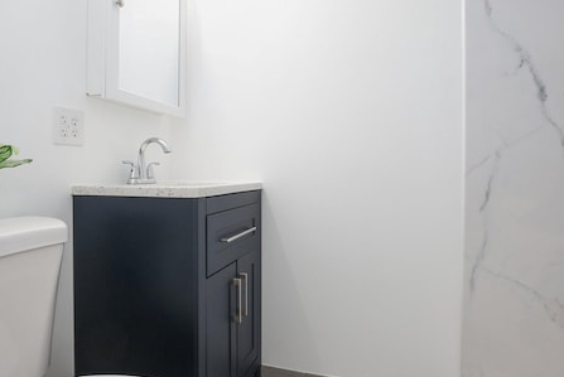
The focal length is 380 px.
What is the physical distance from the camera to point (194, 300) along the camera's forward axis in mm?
1076

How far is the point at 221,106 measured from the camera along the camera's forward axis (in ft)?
5.67

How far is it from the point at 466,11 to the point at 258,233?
3.76 feet

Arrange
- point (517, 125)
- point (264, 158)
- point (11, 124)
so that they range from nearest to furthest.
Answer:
point (11, 124)
point (517, 125)
point (264, 158)

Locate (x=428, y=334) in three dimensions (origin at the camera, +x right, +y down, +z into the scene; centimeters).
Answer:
(55, 56, 157)

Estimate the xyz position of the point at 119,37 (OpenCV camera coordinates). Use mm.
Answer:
(-594, -552, 1281)

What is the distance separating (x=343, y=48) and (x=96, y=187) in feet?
3.66

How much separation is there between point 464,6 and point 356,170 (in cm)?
70

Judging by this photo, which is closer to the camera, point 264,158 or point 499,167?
point 499,167

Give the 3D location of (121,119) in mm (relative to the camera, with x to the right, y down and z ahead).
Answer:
(-650, -281, 1444)

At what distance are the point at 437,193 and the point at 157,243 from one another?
42.0 inches

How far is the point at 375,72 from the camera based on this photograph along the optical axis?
5.12 feet

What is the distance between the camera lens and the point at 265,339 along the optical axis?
172 centimetres

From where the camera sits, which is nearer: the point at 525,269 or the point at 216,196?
the point at 216,196

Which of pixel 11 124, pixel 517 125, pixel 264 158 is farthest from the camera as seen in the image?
pixel 264 158

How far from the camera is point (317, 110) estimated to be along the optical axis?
162 centimetres

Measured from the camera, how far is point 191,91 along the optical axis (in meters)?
1.76

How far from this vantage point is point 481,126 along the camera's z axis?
4.63 feet

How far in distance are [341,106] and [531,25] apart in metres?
0.68

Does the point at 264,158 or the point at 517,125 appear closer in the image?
the point at 517,125

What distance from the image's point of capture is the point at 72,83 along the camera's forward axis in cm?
117

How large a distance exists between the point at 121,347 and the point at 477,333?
3.98ft

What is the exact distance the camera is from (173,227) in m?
1.07
